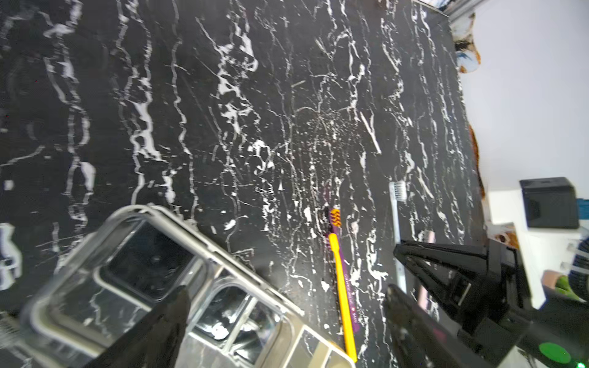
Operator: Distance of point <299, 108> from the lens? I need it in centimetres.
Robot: About 32 cm.
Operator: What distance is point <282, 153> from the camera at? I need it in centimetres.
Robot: About 30 cm.
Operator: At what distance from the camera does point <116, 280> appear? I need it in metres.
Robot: About 0.20 m.
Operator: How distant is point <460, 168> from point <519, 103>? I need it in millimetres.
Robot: About 196 mm.
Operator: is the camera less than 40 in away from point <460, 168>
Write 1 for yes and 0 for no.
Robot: 1
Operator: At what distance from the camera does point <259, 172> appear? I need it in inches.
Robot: About 11 in.
